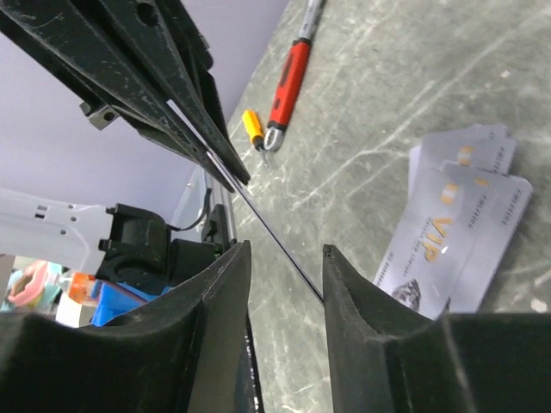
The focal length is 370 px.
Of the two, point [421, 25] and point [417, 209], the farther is point [421, 25].
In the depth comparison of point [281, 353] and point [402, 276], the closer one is point [402, 276].
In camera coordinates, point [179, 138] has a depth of 170 mm.
